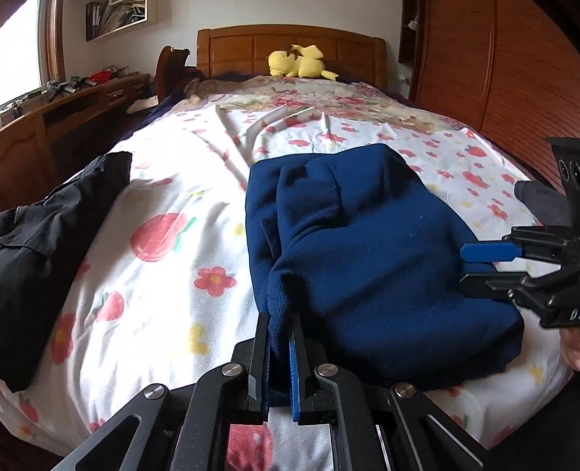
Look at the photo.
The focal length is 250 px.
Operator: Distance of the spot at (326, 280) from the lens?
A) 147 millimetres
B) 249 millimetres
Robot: A) 147 millimetres
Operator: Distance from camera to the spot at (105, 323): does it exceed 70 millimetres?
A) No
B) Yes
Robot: B) Yes
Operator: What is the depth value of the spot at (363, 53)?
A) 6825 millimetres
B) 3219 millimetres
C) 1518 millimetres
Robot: C) 1518 millimetres
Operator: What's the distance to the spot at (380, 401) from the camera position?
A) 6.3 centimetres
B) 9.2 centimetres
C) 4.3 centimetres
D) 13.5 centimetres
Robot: A) 6.3 centimetres
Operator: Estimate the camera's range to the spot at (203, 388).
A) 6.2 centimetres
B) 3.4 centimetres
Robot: A) 6.2 centimetres
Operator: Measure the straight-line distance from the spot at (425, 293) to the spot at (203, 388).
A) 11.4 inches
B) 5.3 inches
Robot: B) 5.3 inches
